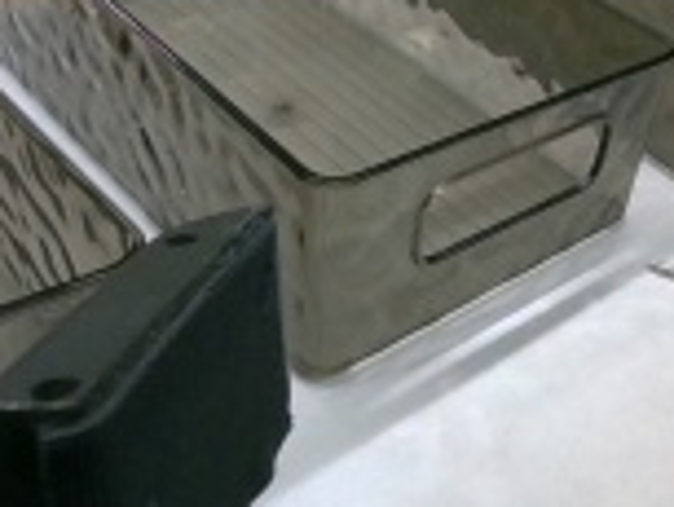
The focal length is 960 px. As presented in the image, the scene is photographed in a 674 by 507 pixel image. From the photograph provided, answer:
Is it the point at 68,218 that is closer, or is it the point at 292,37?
the point at 68,218

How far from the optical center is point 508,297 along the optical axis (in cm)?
32.8

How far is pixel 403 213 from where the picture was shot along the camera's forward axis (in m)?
0.270

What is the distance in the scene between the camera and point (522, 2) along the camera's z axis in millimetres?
370

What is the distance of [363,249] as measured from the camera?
0.882ft

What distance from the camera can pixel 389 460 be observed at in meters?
0.277

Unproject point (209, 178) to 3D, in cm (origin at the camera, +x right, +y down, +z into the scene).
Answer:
(-3.6, -2.3, 29.9)

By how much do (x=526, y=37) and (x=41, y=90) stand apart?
0.185m

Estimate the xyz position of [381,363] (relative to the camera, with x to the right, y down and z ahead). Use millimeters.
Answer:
(15, 34, 304)

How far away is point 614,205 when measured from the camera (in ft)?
1.149

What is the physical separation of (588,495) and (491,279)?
8.4 centimetres

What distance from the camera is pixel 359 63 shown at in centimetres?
43.6

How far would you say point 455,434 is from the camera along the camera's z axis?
0.284 metres

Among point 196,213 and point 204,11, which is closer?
point 196,213

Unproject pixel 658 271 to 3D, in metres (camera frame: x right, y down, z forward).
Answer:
(0.119, 0.007, 0.341)

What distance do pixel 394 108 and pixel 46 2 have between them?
136mm

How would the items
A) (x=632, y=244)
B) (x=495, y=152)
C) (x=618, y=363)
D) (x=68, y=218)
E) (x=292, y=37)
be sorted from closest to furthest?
(x=68, y=218), (x=495, y=152), (x=618, y=363), (x=632, y=244), (x=292, y=37)

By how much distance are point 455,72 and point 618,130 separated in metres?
0.119

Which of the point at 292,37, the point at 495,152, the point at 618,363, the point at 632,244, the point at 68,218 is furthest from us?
the point at 292,37

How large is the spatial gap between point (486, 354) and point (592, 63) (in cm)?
12.2

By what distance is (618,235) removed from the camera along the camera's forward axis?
355 mm

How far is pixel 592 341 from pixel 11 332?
0.179 metres
